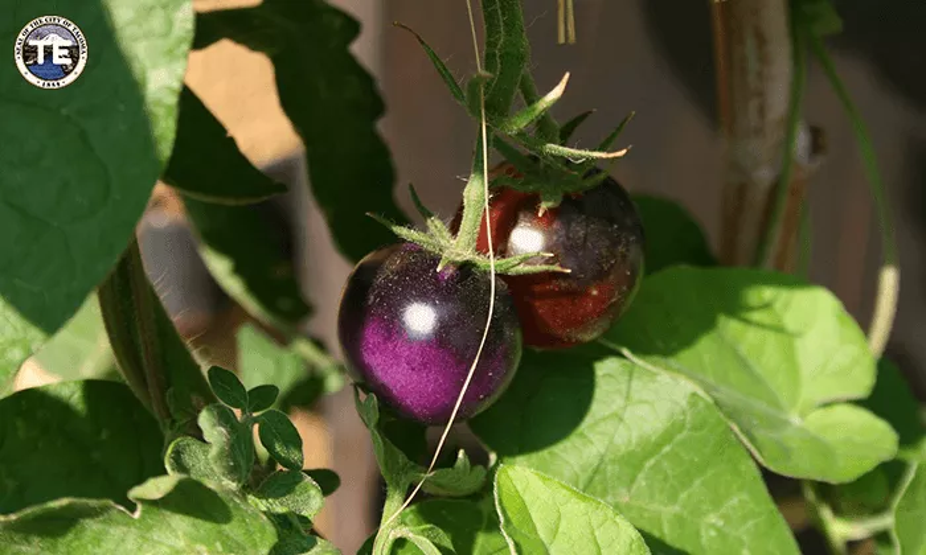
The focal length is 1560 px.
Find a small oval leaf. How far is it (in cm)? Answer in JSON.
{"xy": [281, 439], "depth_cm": 26.8}
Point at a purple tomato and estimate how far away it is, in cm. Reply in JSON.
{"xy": [426, 333], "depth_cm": 27.5}
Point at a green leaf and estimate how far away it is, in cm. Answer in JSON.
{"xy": [765, 365], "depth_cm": 36.1}
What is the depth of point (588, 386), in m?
0.32
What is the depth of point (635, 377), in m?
0.32
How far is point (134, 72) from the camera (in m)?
0.24
